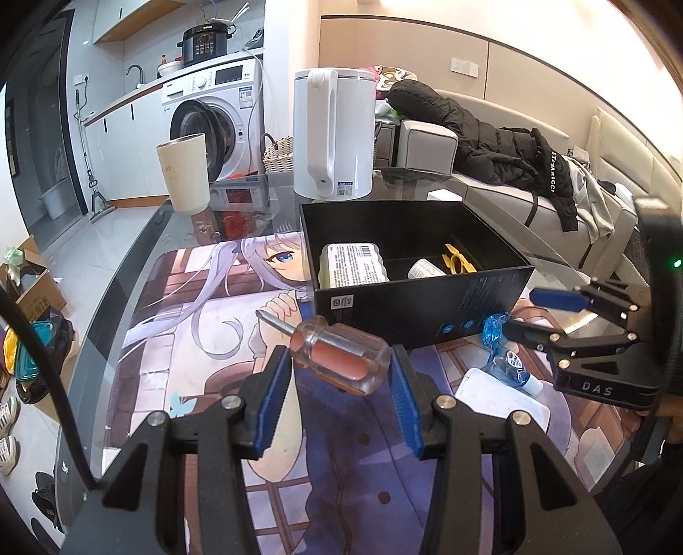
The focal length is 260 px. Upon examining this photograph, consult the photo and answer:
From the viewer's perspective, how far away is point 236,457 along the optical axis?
55 mm

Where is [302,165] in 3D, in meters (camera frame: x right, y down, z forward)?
(-0.062, -0.193, 0.393)

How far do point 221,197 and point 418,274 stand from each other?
37.9 centimetres

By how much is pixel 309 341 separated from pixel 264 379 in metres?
0.03

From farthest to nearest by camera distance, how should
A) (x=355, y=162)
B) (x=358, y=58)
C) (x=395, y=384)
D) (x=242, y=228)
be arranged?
(x=358, y=58) → (x=355, y=162) → (x=242, y=228) → (x=395, y=384)

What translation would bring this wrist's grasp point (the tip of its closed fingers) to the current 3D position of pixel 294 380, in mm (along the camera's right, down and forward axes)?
(-32, 34, 45)

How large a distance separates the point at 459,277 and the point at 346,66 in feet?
5.41

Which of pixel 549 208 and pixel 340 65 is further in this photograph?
pixel 340 65

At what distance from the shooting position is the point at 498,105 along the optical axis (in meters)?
1.07

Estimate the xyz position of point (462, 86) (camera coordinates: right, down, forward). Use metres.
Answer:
(0.736, -1.188, 1.109)

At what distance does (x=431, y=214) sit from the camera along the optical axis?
254mm

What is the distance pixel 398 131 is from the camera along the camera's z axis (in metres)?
1.11

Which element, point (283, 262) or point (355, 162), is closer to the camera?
point (283, 262)

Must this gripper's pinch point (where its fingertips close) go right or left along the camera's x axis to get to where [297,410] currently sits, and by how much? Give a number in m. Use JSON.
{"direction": "left", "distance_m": 0.028}

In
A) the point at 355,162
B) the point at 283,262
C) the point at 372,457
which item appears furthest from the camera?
the point at 355,162

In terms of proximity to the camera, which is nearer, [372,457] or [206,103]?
[372,457]

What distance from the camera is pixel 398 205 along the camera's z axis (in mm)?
242

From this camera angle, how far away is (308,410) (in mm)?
158

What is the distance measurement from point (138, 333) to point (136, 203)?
201.7 cm

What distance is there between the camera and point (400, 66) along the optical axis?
1.11 m

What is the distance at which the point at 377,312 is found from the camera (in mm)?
158

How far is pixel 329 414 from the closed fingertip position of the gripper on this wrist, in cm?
5.7

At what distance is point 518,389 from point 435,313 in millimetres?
100

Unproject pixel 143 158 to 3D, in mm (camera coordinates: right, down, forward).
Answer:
(-1316, -841, 1230)

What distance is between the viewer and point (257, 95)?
916mm

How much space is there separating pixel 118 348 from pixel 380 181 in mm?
518

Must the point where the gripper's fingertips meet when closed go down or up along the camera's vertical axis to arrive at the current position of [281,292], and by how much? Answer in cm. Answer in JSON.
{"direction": "up", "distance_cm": 2.7}
